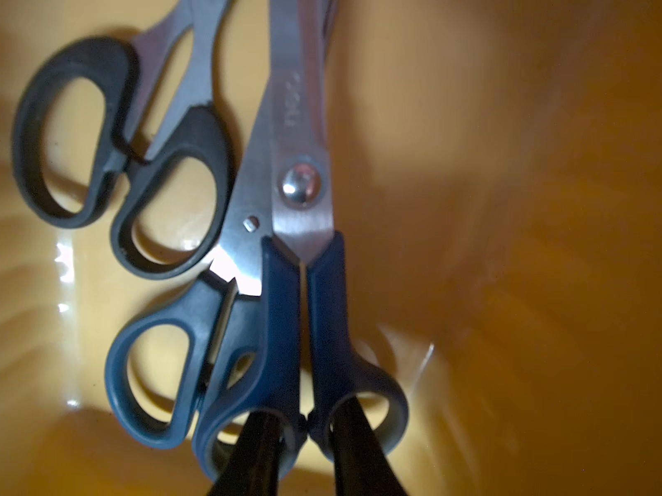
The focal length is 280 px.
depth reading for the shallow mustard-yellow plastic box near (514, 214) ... 8.2 cm
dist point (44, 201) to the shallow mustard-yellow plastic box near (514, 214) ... 13.4 cm
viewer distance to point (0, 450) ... 8.1 cm
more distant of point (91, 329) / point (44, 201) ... point (91, 329)
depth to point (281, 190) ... 6.7 cm
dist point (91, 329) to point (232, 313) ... 5.9 cm
